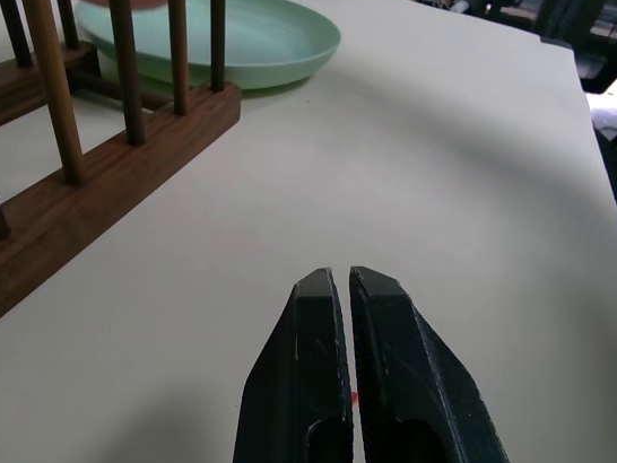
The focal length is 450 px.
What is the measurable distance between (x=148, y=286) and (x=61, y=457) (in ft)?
0.218

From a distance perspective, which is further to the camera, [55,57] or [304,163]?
[304,163]

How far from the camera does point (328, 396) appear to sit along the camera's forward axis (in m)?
0.062

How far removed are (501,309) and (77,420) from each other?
0.161 metres

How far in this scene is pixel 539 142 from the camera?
0.318 metres

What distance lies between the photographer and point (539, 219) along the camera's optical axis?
0.243 m

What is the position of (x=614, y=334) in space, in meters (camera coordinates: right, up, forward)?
(0.128, -0.044, 0.186)

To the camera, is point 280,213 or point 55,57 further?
point 280,213

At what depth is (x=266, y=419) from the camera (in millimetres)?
61

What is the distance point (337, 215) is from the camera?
219mm

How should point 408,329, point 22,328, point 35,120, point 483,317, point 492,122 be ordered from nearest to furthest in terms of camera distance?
point 408,329
point 22,328
point 483,317
point 35,120
point 492,122

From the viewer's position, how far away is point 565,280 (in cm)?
20.8

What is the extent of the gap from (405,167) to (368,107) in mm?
77

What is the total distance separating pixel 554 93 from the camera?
0.402 m

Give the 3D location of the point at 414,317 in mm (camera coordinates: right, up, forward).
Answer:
(18, -15, 76)

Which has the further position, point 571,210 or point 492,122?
point 492,122

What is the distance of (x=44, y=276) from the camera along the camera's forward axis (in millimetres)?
162

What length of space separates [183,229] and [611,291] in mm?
199

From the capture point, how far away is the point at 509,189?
262 millimetres

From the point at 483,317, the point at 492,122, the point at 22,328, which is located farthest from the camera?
the point at 492,122

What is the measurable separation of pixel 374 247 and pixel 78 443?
137 mm

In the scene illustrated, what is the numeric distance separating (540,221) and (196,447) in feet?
0.682

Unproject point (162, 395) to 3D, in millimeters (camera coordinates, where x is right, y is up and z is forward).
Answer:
(-45, -51, 134)
